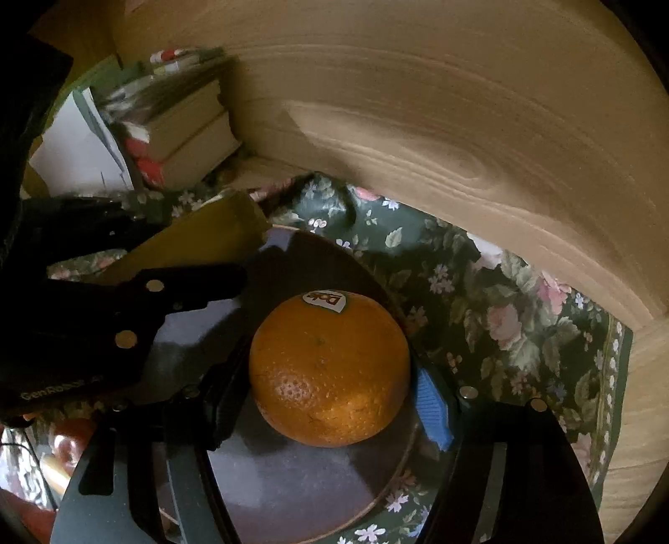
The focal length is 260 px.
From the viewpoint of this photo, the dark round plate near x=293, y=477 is 4 in away.
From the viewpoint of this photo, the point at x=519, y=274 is 6 in away.
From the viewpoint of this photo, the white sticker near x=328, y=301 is 4 in away.
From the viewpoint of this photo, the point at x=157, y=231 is 4 in away.
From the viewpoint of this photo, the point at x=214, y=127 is 9 in away.
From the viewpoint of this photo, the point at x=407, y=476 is 4 in away.
